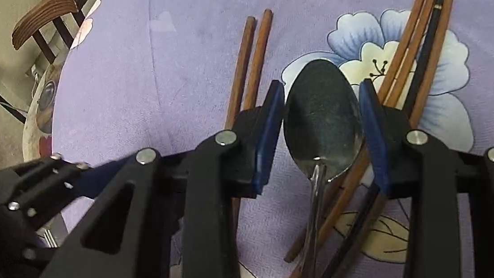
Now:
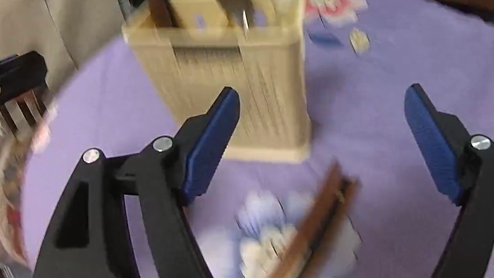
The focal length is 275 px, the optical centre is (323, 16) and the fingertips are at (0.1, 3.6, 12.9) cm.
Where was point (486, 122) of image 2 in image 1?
out of view
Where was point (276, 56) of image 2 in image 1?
out of view
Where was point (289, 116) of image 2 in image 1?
out of view
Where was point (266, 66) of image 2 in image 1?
out of view
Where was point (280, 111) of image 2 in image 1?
out of view
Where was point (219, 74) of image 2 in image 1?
out of view
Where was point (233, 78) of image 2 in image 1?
out of view
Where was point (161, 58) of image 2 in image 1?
out of view
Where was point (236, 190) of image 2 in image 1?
[324, 14]
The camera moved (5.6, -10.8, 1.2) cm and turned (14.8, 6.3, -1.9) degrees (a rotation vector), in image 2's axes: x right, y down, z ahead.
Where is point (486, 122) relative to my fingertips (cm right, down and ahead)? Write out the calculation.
In image 1: out of view, so can't triangulate
Depth ≈ 25.1 cm
Right of the camera ≈ 18.2 cm
Down from the camera ≈ 11.8 cm
Offset = (right, down, depth) − fingertips = (18.2, 11.8, 25.1) − (0.1, 3.6, 12.9) = (18.1, 8.2, 12.2) cm
Between the fingers? no
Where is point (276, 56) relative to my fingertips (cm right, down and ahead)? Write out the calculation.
In image 1: out of view, so can't triangulate
Depth ≈ 17.4 cm
Right of the camera = (x − centre x) × depth ÷ focal length = (276 − 323) × 17.4 ÷ 275 = -3.0 cm
Down from the camera = (y − centre y) × depth ÷ focal length = (56 − 16) × 17.4 ÷ 275 = 2.5 cm
Offset = (right, down, depth) − fingertips = (-3.0, 2.5, 17.4) − (0.1, 3.6, 12.9) = (-3.1, -1.1, 4.5) cm
Between the fingers? no
